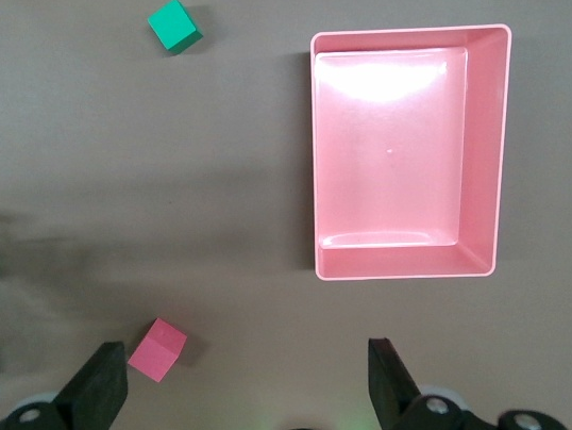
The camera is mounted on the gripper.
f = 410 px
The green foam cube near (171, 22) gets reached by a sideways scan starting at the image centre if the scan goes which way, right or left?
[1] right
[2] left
2
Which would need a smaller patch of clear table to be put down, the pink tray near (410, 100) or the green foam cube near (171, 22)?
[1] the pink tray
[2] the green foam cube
2
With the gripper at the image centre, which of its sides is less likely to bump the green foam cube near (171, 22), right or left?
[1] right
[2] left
1
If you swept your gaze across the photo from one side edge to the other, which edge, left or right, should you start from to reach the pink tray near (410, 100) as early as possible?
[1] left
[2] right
2
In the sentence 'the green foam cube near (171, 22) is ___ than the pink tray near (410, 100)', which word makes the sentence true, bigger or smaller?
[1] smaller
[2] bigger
1
